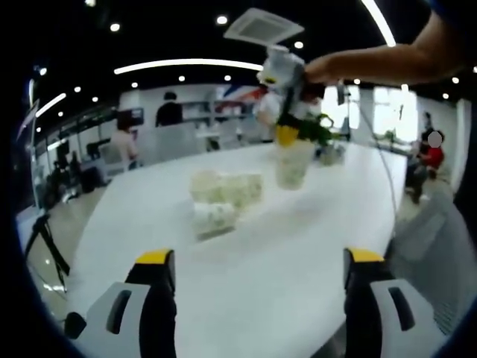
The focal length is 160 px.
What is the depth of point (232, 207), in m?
0.332
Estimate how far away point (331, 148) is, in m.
0.752
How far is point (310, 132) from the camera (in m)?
0.752
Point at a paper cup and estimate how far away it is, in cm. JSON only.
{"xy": [212, 218], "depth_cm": 30.1}
